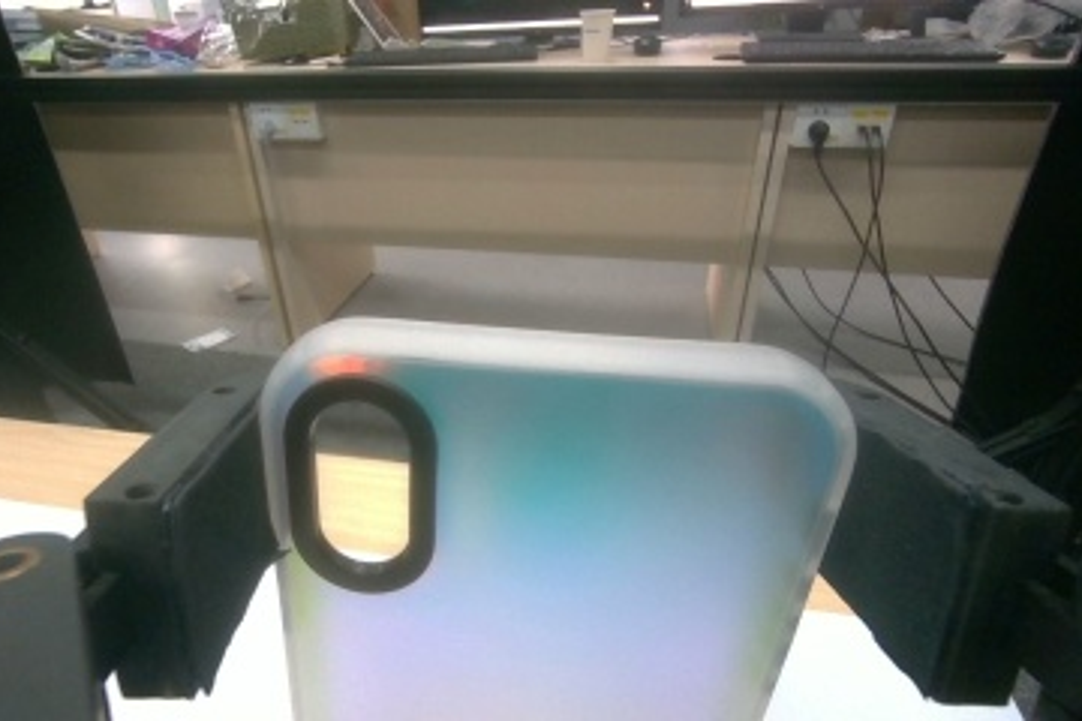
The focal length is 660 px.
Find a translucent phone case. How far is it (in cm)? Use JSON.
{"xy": [632, 470], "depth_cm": 6.9}
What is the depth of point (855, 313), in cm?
188.7
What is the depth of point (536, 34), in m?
1.656
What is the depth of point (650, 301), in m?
2.083
